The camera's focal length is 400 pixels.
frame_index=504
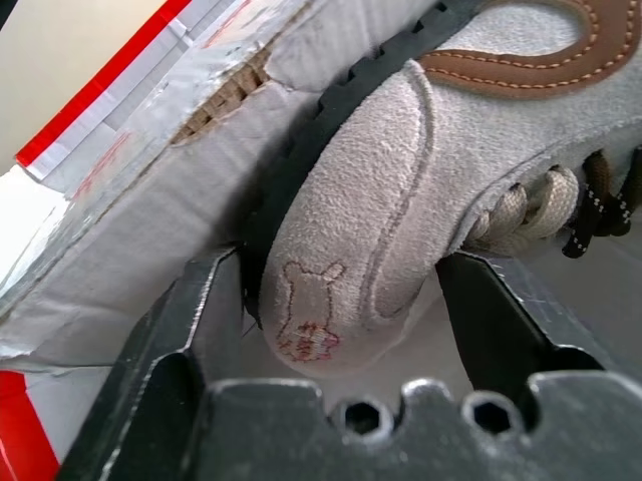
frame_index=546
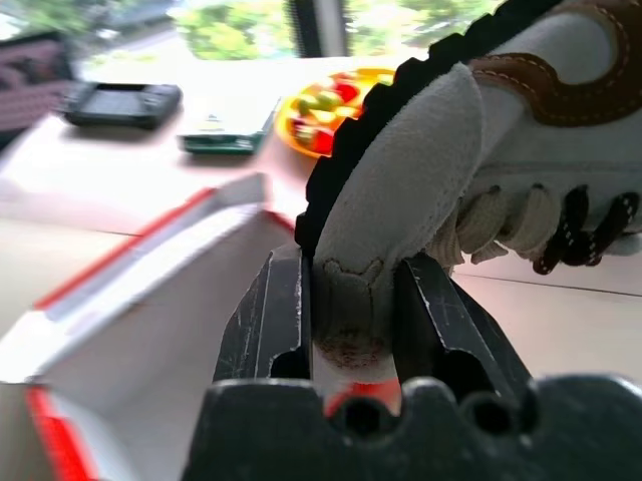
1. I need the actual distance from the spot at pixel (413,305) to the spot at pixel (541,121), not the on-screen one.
52 mm
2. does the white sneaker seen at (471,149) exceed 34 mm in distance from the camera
yes
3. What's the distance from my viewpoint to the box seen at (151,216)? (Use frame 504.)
87 mm
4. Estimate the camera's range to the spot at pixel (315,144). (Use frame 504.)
89 mm
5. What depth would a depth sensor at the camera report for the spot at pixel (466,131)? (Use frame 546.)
80 mm
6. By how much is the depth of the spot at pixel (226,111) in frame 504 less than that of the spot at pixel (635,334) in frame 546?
186 mm
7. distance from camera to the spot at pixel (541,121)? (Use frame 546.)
87 mm
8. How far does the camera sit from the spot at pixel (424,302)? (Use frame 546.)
71 mm
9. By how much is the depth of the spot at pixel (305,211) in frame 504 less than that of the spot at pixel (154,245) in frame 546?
233 mm
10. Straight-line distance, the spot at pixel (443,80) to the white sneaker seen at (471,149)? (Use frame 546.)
15 mm
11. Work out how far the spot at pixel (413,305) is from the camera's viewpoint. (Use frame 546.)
75 mm
